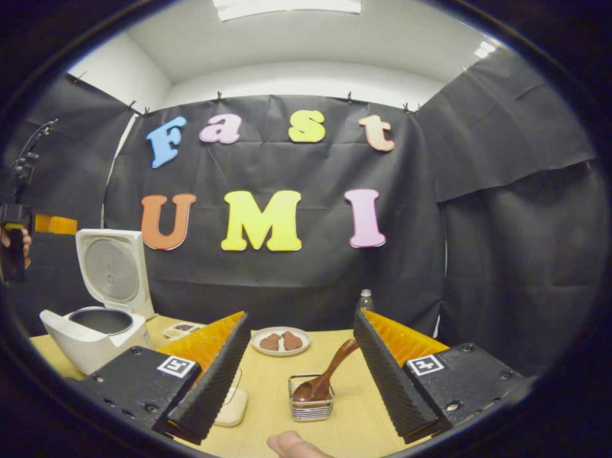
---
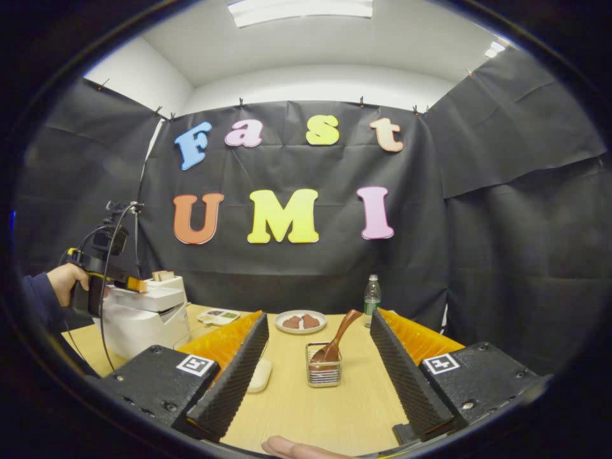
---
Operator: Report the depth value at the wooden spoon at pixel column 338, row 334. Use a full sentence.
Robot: The wooden spoon at pixel column 338, row 334 lies at roughly 388 millimetres from the camera.
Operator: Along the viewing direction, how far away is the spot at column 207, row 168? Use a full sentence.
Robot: The spot at column 207, row 168 sits 1012 millimetres from the camera.
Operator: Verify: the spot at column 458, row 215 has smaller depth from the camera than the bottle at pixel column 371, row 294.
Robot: No.
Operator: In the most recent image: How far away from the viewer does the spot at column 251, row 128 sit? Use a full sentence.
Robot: Along the camera's viewing axis, the spot at column 251, row 128 is 1035 millimetres out.
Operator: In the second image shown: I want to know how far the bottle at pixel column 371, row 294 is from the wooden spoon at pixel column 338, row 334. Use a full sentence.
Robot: The actual distance between the bottle at pixel column 371, row 294 and the wooden spoon at pixel column 338, row 334 is close to 318 millimetres.
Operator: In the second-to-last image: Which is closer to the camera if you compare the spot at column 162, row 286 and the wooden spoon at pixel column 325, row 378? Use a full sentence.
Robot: Depth-wise, of the spot at column 162, row 286 and the wooden spoon at pixel column 325, row 378, the nearer is the wooden spoon at pixel column 325, row 378.
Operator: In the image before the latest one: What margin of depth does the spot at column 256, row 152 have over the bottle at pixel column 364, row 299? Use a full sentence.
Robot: The range offset of the spot at column 256, row 152 beyond the bottle at pixel column 364, row 299 is 333 millimetres.
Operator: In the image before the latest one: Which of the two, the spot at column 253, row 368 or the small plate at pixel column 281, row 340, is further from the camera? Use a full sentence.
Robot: Of the spot at column 253, row 368 and the small plate at pixel column 281, row 340, the one sitting further away is the small plate at pixel column 281, row 340.
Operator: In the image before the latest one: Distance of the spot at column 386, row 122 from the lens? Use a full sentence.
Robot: The spot at column 386, row 122 is at a depth of 996 millimetres.
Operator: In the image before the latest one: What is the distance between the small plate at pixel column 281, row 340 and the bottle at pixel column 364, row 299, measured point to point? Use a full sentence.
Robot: The small plate at pixel column 281, row 340 and the bottle at pixel column 364, row 299 sit about 320 millimetres from each other.
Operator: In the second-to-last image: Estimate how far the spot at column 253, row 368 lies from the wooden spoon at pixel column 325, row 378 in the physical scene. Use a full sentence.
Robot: The vector from the wooden spoon at pixel column 325, row 378 to the spot at column 253, row 368 has a length of 268 millimetres.
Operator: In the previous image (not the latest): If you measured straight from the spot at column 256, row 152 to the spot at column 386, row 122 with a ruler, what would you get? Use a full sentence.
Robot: The direct distance between the spot at column 256, row 152 and the spot at column 386, row 122 works out to 768 millimetres.
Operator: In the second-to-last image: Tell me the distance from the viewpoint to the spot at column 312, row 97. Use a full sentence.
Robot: The spot at column 312, row 97 is at a depth of 969 millimetres.
